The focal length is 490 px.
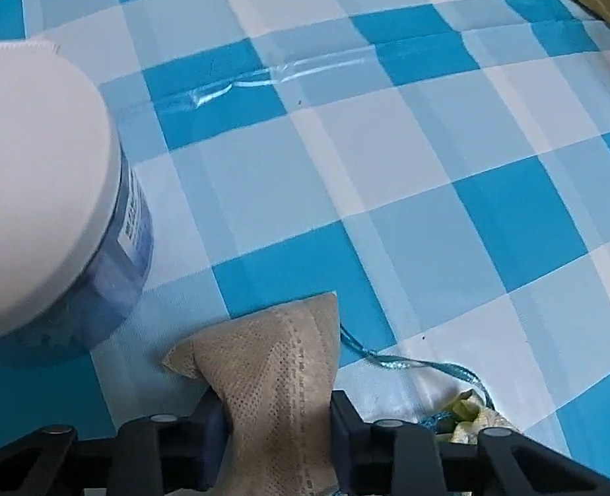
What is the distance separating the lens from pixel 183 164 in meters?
0.206

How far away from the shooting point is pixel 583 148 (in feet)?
0.778

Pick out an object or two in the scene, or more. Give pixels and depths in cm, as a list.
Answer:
- beige cloth pouch [278, 367]: 12.9 cm

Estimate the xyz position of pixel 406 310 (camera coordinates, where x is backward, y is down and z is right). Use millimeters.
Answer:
(-195, 25, 41)

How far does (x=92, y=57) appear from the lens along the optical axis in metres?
0.223

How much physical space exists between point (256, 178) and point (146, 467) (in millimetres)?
151

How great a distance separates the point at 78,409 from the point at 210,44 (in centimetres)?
18.2

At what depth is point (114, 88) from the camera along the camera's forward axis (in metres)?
0.218

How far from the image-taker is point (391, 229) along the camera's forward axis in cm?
20.6

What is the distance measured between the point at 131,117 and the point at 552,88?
228 mm

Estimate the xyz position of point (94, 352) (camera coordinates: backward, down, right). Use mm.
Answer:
(-175, 40, -82)

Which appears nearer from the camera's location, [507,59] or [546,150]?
[546,150]

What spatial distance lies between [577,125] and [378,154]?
0.417 ft

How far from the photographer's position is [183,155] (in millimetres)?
208

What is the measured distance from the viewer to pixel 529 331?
197mm

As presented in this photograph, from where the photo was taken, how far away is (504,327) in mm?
197

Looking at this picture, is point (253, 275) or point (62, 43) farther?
point (62, 43)

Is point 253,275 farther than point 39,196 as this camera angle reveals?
Yes
